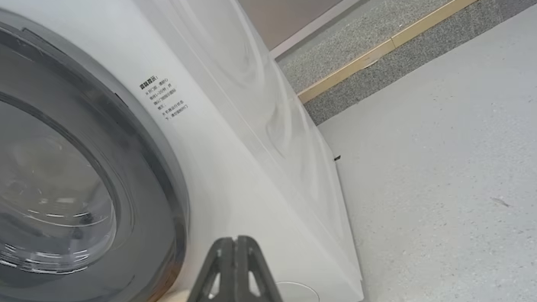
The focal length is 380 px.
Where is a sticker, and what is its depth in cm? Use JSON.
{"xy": [158, 88], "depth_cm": 39.7}
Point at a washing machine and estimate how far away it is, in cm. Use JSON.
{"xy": [43, 123], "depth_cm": 42.2}
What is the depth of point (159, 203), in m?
0.439
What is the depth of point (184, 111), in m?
0.410
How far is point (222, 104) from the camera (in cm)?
42.6
